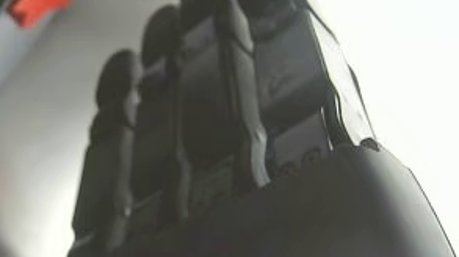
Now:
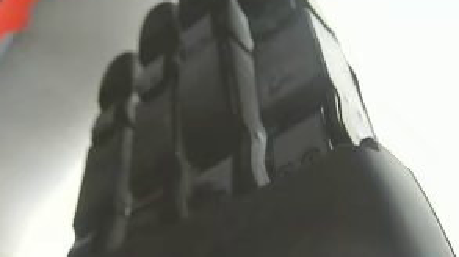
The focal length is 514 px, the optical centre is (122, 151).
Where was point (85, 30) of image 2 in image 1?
[126, 10]
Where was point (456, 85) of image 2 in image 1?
out of view
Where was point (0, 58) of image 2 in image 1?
[41, 35]
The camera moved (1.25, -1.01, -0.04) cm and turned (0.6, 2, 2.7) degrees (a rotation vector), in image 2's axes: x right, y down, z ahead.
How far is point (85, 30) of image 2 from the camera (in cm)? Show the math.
Same point in image 1: (126, 10)
Lens distortion: small
Corrected for the turn = (126, 10) rotated by (-0.6, -2, -2.7) degrees = (102, 16)
Parallax in x = 102 - 85 = 17 px
Pixels from centre = 102 - 122 = -20 px
Depth = (focal length * move right - pixels from centre * move ahead) / parallax = (514 * 1.25 - (-20) * (-0.04)) / 17 = (642.5 - 0.8) / 17 = 641.7 / 17 = 37.7 cm
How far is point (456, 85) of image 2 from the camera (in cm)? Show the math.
Same point in image 1: out of view, so can't triangulate
Depth by eye ≈ 35.0 cm
